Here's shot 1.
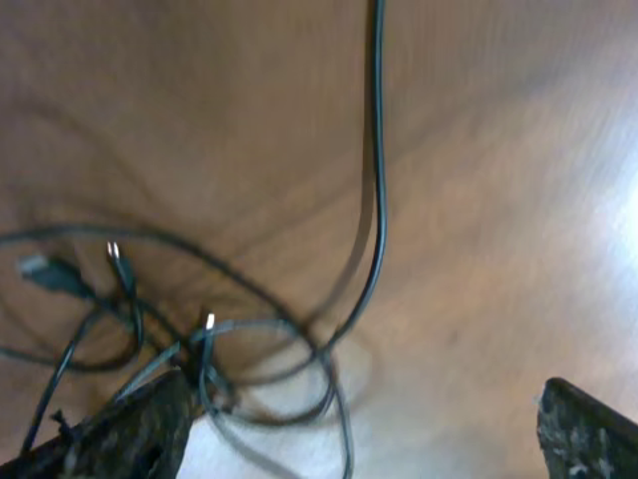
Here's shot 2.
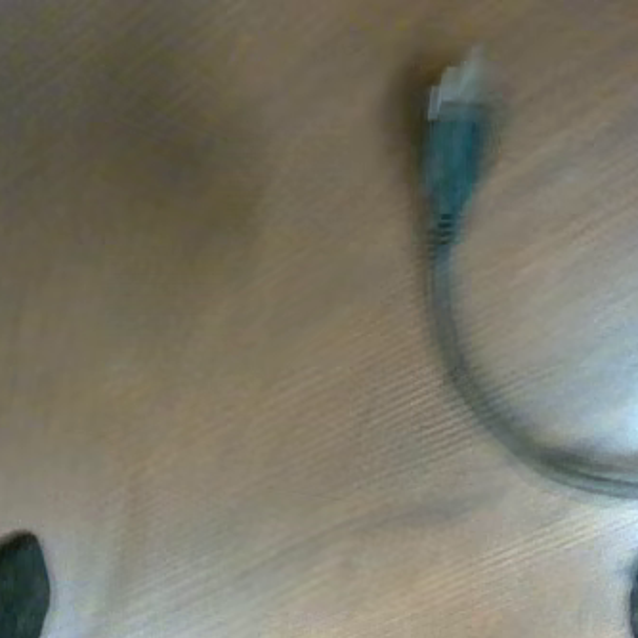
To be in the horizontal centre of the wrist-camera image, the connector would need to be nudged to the left.
